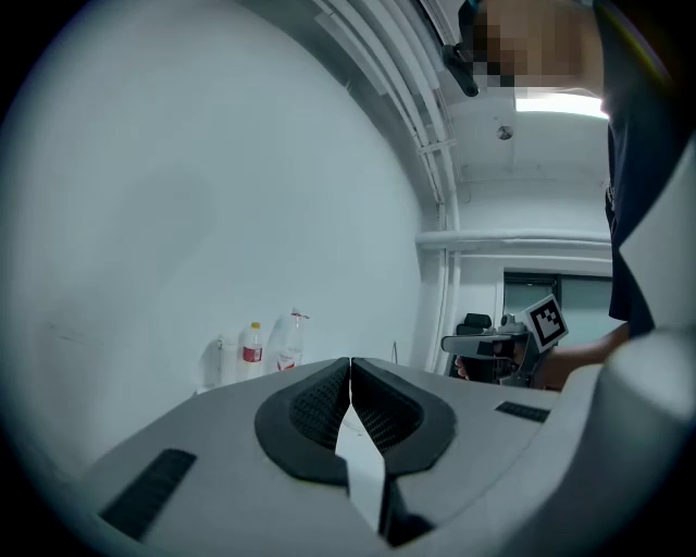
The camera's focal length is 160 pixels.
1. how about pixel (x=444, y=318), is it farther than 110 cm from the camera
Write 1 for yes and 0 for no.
1
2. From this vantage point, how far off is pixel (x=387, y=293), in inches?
54.1 in or so.
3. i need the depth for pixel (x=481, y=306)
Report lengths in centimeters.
Its depth is about 178.8 cm.
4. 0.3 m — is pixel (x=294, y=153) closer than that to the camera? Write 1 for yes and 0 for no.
0
